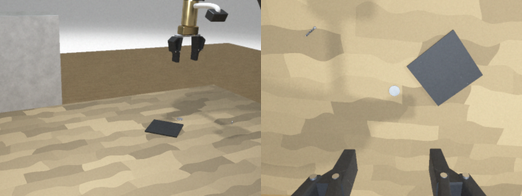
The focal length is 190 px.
From the viewpoint of this photo, the point at <288, 13> is 31.4 centimeters away.
From the viewpoint of this photo, the point at <517, 81> is 33.3 centimeters away.
Measured from the camera, the coin at <394, 90> is 35.0 centimeters away.
Between the point at <355, 192> and the tile at <445, 68>, the greater distance from the camera belongs to the point at <355, 192>.
From where the picture was taken, the point at <398, 3> is about 29.8 centimeters away.
Out of the point at <362, 124> and the point at <409, 13>, the one further from the camera is the point at <362, 124>.
In the comparison between the point at <268, 118> and the bolt at <309, 32>, the closer to the camera is the bolt at <309, 32>.
